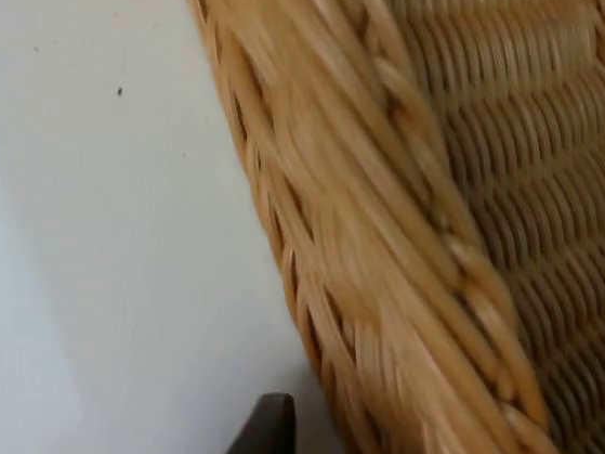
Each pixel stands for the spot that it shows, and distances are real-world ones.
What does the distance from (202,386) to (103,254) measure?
36mm

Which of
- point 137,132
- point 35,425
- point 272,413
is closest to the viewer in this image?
point 272,413

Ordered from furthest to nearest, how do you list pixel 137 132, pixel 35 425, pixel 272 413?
pixel 137 132 > pixel 35 425 > pixel 272 413

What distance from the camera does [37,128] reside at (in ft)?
0.45

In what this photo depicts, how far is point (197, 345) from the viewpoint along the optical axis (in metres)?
0.15

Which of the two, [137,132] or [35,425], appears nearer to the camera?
[35,425]

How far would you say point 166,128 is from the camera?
154 millimetres

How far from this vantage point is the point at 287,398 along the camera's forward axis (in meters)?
0.11

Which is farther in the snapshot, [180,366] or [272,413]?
[180,366]

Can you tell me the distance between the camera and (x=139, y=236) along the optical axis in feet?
0.48

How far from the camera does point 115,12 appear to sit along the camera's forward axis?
6.05 inches

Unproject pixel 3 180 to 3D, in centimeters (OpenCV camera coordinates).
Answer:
(-5.8, -0.9, 13.2)

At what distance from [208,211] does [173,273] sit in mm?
17

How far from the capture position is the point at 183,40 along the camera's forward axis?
16.2 centimetres

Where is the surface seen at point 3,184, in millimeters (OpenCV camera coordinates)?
(-58, -8, 132)

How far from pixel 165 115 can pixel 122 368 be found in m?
0.06

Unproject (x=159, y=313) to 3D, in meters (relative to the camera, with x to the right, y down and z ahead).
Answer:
(-0.031, 0.019, 0.144)

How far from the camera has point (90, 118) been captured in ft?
0.48

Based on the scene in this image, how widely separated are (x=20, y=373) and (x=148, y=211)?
0.04 meters

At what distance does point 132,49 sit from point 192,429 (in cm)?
8.6

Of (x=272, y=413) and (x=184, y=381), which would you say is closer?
(x=272, y=413)

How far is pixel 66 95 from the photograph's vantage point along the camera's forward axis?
5.63 inches

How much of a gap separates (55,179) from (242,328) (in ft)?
0.17
